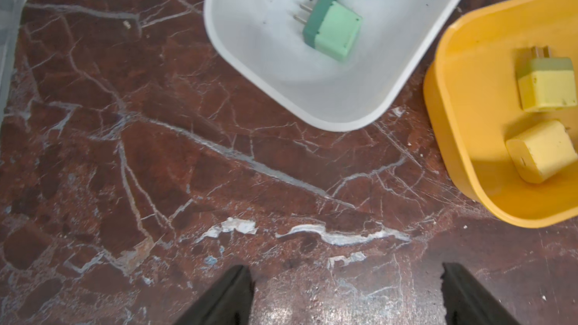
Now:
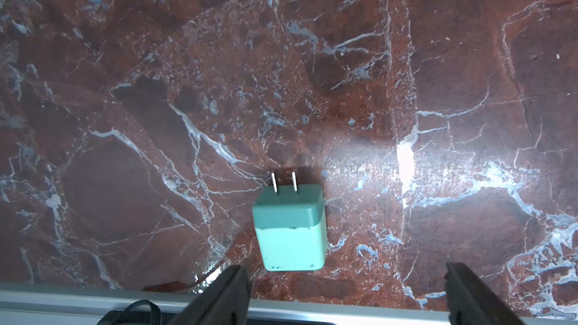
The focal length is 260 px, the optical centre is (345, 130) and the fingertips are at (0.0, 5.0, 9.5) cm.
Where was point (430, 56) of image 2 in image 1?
[427, 301]
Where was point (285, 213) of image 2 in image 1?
out of view
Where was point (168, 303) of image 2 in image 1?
out of view
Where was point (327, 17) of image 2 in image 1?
[363, 276]
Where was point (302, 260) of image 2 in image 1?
out of view
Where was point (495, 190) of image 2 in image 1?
out of view
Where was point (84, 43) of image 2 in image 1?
[192, 291]
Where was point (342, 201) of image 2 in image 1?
out of view
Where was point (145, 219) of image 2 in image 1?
out of view
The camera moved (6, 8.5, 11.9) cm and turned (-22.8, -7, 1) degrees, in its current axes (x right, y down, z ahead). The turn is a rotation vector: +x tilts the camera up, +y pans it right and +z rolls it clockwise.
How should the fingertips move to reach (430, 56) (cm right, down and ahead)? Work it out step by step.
In image 1: (427, 301)
Lens distortion: small, but non-square pixels can throw off triangulation
Depth by eye ≈ 15.1 cm
Right of the camera ≈ 4.9 cm
Down from the camera ≈ -4.1 cm
Offset = (right, down, depth) - fingertips = (4.9, -4.1, 15.1) - (0.0, 5.0, 9.5) = (4.9, -9.1, 5.6) cm
Would closing now pinch that exact spot? no
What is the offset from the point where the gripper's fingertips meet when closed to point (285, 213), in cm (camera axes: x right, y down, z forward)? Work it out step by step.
In image 1: out of view, so can't triangulate
Depth by eye ≈ 15.3 cm
Right of the camera ≈ -3.5 cm
Down from the camera ≈ 4.6 cm
Offset = (right, down, depth) - fingertips = (-3.5, 4.6, 15.3) - (0.0, 5.0, 9.5) = (-3.5, -0.4, 5.8) cm
Would closing now pinch that exact spot? no
